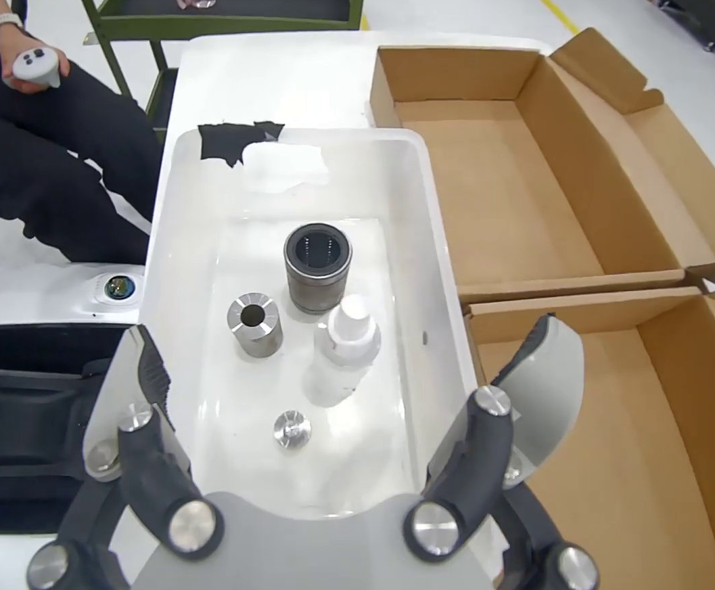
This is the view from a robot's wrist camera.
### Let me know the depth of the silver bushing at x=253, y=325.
The depth is 24.3 centimeters.

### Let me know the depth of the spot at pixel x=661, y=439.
The depth is 27.5 centimeters.

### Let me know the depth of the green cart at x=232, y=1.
The depth is 85.3 centimeters.

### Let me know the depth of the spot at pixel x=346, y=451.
The depth is 24.8 centimeters.

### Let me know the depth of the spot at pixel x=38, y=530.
The depth is 35.7 centimeters.

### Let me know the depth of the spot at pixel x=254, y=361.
The depth is 26.7 centimeters.

